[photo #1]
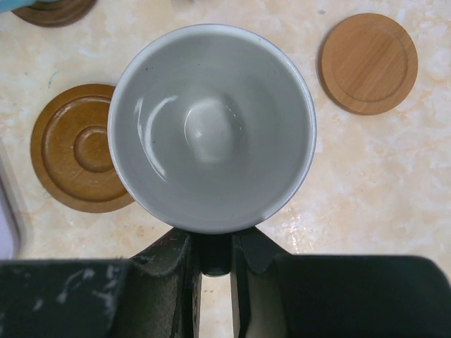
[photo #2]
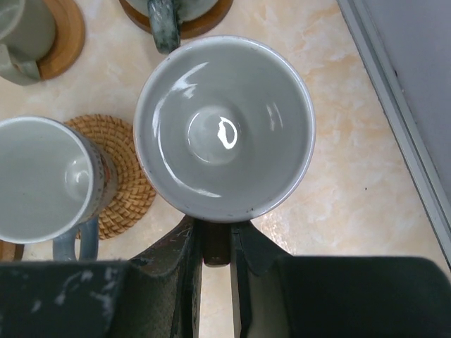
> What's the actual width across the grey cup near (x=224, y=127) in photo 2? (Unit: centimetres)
~6.6 centimeters
